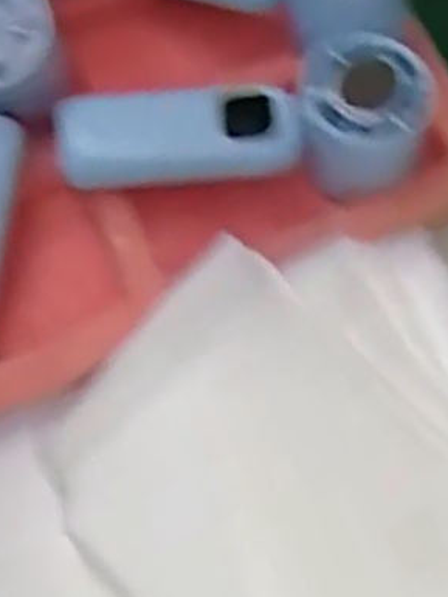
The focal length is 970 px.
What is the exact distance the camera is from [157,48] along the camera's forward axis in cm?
44.5

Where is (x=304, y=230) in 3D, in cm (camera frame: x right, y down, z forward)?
(3.4, -2.9, 41.0)

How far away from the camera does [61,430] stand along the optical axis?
38.7 cm

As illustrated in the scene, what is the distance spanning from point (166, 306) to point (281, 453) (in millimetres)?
73

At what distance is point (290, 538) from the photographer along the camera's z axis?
372mm

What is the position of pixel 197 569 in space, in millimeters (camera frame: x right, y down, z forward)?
(-9, 102, 374)

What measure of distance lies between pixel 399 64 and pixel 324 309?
106mm

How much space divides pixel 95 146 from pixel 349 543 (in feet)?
0.612

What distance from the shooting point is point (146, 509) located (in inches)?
14.80

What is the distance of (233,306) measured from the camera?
14.79 inches

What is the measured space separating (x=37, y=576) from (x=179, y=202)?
0.158m

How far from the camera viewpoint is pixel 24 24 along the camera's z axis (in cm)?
38.4

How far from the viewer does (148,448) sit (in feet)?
1.233

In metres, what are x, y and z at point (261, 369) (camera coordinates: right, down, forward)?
(0.014, 0.027, 0.372)

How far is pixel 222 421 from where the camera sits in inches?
14.73

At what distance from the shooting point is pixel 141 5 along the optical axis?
17.61 inches

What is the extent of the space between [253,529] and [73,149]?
0.550 feet

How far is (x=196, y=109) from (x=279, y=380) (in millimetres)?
117
